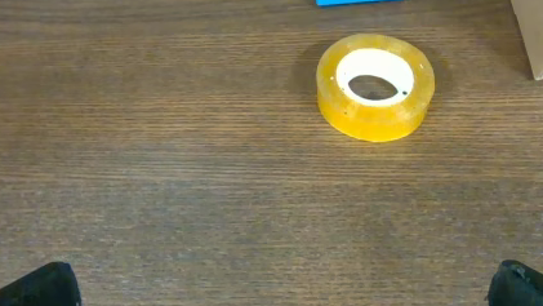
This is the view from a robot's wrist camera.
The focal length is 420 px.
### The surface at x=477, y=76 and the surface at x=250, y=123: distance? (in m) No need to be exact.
0.12 m

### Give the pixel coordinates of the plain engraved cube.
I don't see a plain engraved cube.

